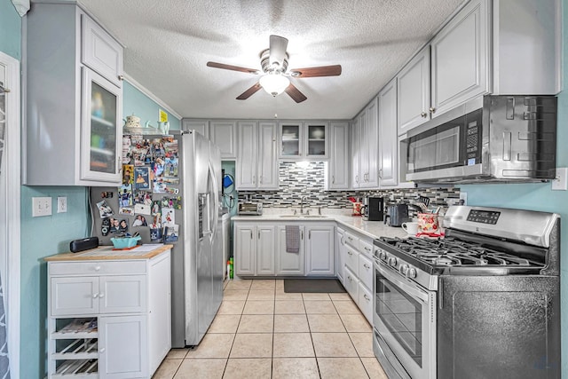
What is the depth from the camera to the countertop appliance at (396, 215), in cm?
275.0
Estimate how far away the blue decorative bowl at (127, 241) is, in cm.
184.9
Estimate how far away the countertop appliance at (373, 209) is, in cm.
339.1
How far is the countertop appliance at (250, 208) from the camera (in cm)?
401.6
